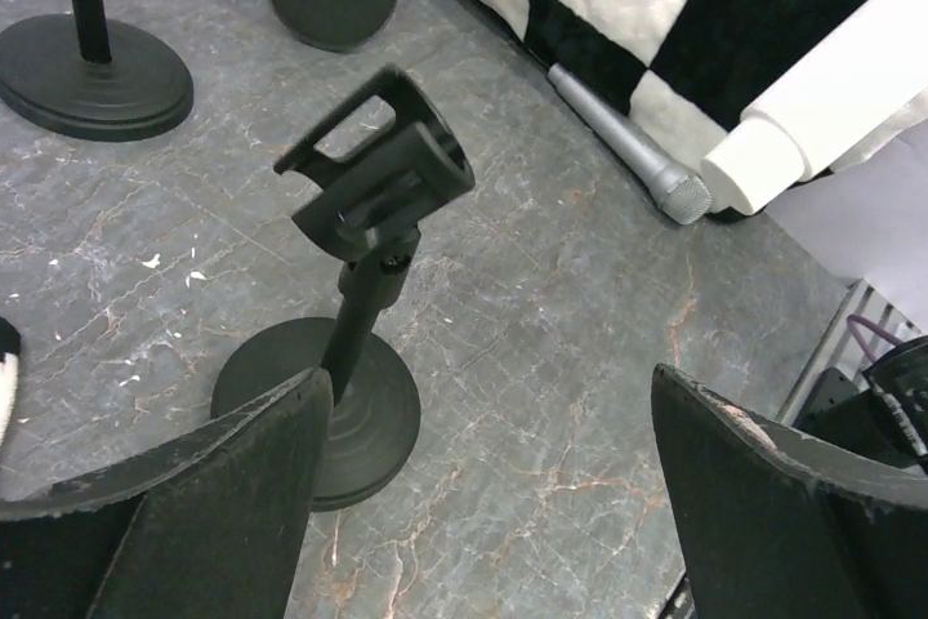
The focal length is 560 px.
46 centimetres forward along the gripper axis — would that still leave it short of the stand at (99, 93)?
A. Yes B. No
B

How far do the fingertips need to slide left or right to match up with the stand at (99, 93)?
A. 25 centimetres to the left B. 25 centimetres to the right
A

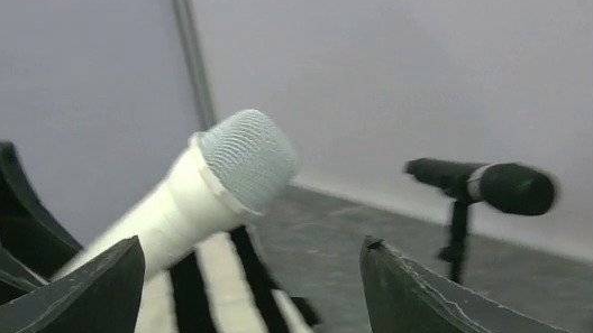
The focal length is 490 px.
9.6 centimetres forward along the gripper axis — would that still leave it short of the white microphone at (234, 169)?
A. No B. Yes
A

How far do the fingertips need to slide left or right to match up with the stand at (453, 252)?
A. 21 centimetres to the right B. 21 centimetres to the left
A

